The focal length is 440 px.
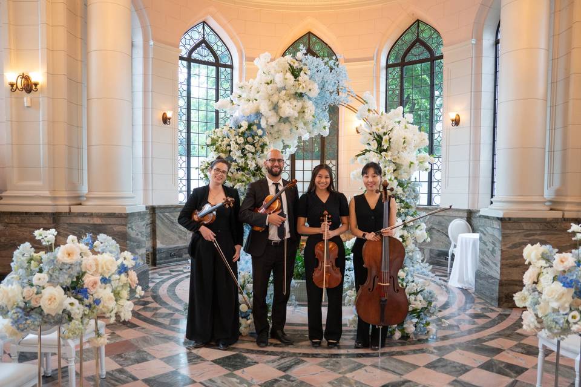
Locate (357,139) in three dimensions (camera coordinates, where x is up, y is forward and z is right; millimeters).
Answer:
(1182, 9711, 1489)

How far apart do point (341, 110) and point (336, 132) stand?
19.2 inches

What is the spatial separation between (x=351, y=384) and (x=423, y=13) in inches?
308

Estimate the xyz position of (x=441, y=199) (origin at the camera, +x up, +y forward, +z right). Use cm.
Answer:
(-12, 852, 293)

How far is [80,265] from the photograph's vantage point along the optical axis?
1.96m

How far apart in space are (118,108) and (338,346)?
398 cm

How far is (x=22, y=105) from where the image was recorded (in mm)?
5832

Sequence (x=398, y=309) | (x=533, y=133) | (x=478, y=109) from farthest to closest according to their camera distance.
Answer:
1. (x=478, y=109)
2. (x=533, y=133)
3. (x=398, y=309)

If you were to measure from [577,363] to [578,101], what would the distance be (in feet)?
13.2

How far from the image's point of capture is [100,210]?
562 centimetres

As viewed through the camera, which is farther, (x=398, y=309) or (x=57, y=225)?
(x=57, y=225)

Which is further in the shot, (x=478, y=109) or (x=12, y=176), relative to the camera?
(x=478, y=109)

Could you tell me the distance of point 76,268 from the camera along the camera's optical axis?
1941 millimetres

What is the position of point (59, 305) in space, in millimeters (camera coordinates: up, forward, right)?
(-477, 1879, -986)

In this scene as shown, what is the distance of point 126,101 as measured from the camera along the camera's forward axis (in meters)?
5.75

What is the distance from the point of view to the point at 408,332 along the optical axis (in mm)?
4199

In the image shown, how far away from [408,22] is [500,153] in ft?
15.6

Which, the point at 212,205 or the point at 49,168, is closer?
the point at 212,205

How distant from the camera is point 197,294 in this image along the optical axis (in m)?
3.94

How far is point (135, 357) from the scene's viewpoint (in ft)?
12.6

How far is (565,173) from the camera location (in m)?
5.62

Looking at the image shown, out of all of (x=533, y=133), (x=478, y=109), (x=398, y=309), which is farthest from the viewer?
(x=478, y=109)

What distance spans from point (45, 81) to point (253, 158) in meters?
3.20
